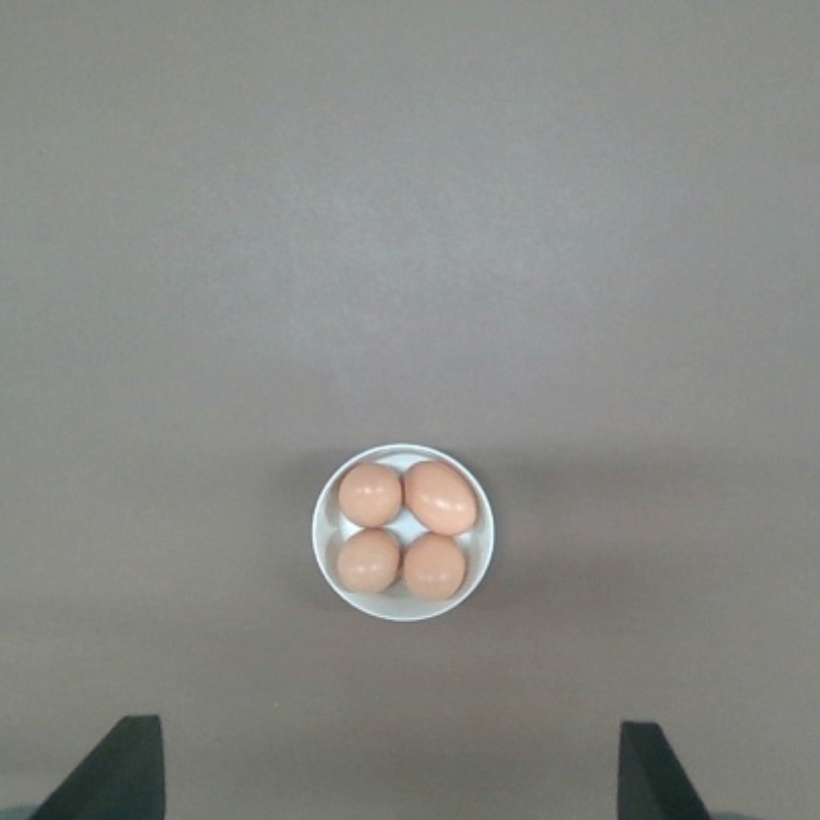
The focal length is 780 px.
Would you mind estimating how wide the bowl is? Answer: 4.8 inches
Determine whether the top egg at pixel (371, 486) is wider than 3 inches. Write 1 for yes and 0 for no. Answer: 0
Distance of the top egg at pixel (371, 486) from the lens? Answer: 19.8 inches
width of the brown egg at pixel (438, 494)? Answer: 2.2 inches
